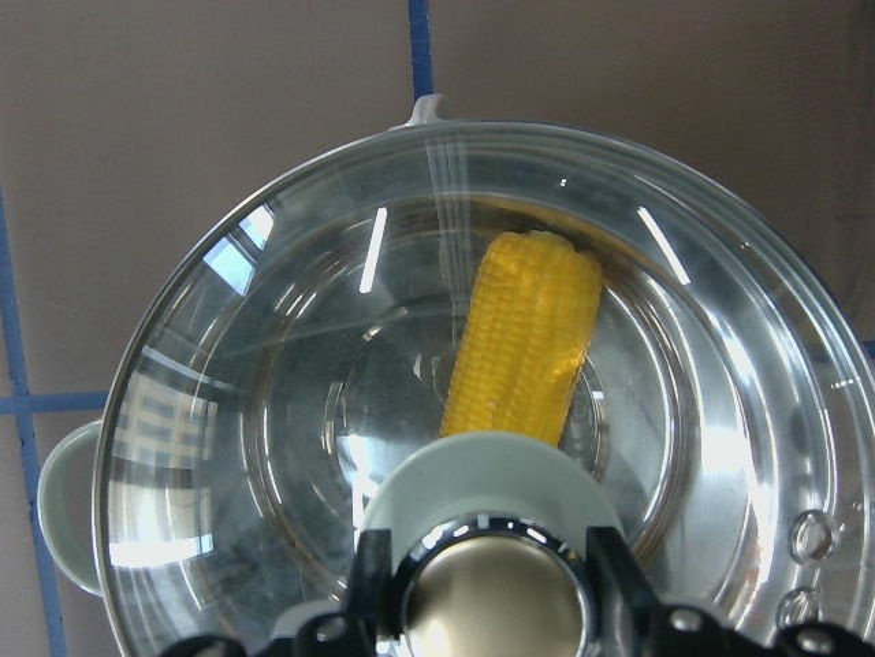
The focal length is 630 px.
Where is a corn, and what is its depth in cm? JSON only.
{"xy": [527, 336], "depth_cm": 24.2}
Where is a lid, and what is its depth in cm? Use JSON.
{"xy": [283, 375], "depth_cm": 25.7}
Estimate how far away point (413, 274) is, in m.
0.27
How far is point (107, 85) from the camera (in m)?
0.33
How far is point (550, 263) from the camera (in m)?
0.24
